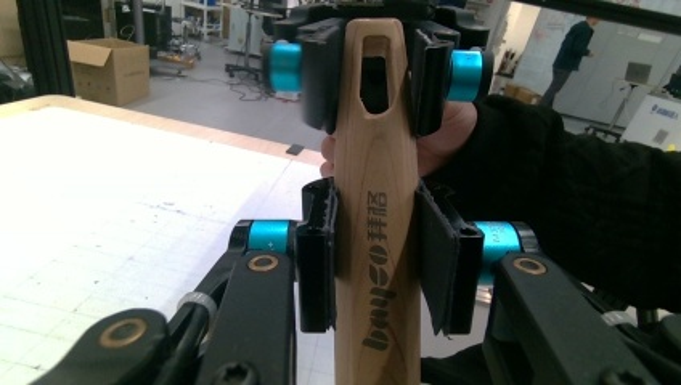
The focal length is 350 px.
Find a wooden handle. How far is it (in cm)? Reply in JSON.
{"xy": [376, 174], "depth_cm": 8.3}
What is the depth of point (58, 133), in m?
0.460
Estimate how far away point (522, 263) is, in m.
0.070
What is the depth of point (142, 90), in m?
2.564
